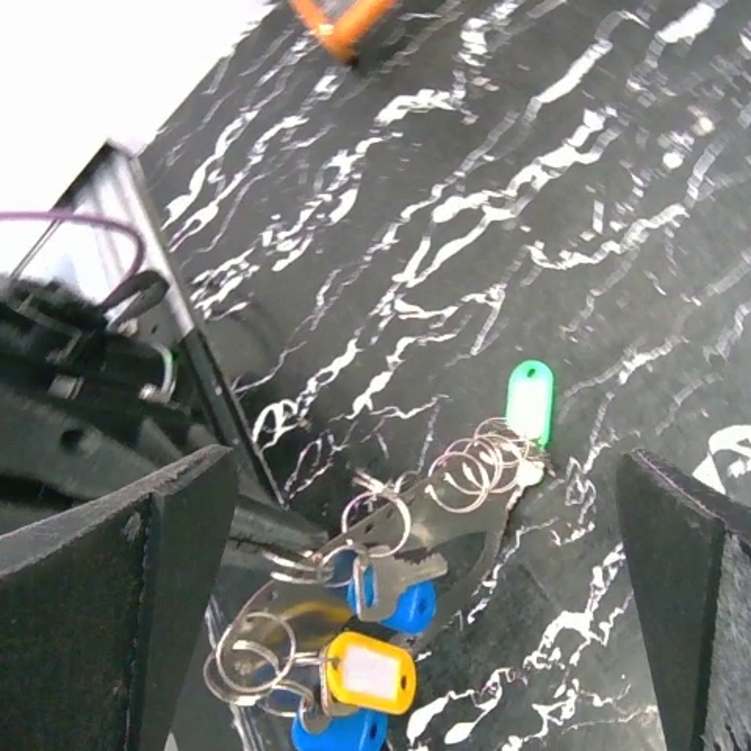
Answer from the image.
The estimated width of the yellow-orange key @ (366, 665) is 2.0 cm.
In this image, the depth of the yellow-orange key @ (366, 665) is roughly 21.8 cm.
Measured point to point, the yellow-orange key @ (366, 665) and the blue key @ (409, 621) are 2.6 cm apart.
